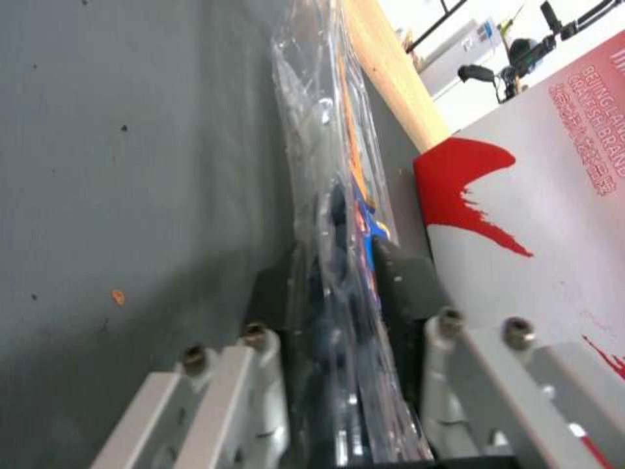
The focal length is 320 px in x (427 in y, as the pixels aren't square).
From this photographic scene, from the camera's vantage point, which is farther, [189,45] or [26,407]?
[189,45]

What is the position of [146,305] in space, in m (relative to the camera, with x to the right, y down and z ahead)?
(-0.052, 0.015, 0.100)

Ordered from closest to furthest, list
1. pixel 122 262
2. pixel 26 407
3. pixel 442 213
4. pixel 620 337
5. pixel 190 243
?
pixel 26 407 → pixel 122 262 → pixel 190 243 → pixel 620 337 → pixel 442 213

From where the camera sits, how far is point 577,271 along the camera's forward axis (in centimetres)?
24.5

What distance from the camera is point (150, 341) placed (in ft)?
0.321

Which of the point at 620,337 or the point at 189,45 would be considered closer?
the point at 189,45

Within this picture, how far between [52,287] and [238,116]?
0.334ft

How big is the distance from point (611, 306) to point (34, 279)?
0.329m

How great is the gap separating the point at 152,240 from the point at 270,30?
0.504ft

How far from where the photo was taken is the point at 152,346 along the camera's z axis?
0.098 metres

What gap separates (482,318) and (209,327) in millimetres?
265

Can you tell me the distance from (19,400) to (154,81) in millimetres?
94

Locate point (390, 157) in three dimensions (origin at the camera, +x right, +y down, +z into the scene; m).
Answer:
(0.084, -0.067, 0.331)

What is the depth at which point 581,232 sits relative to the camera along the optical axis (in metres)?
0.247

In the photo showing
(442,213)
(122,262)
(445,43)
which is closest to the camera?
(122,262)

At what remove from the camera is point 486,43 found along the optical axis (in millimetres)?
2614

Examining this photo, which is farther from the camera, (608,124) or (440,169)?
(440,169)

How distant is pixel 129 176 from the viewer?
108mm

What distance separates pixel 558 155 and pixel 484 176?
6.0 cm

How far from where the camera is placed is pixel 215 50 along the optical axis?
0.162 metres

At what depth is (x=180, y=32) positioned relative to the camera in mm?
146

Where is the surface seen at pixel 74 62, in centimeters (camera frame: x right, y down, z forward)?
(-7.9, -4.5, 10.4)

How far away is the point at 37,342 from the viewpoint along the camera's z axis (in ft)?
0.255
